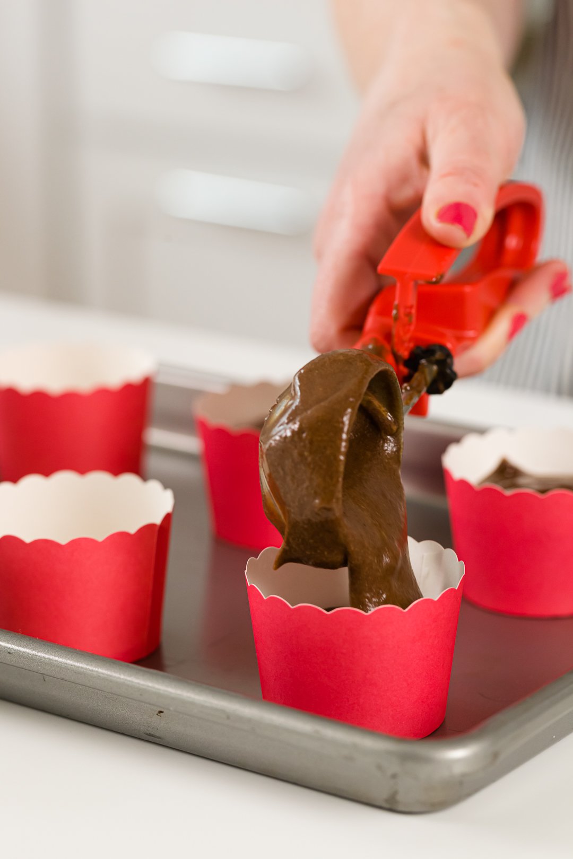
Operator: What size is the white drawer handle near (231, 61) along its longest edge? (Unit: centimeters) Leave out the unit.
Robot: 12
